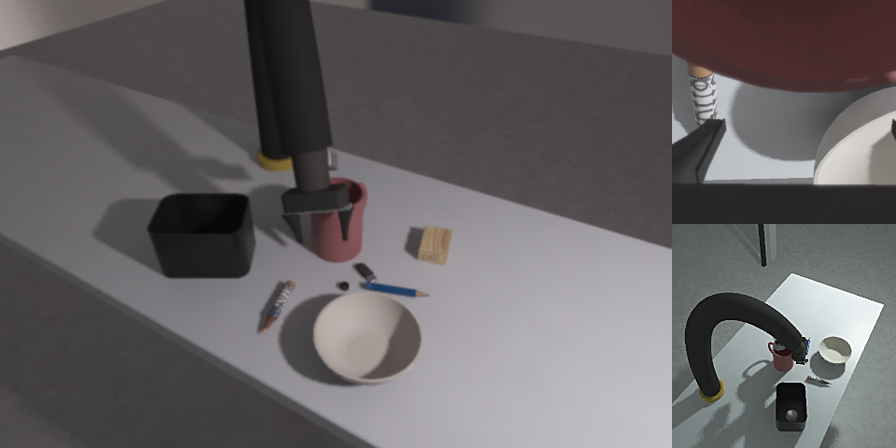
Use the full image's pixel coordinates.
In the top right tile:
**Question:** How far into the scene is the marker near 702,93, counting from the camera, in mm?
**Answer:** 172 mm

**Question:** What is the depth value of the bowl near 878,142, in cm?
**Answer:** 26.7 cm

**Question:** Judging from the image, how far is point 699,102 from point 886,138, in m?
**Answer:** 0.172 m

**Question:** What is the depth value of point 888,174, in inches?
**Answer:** 10.7 in

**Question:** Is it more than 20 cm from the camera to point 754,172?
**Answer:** yes

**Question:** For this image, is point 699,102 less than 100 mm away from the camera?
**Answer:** no

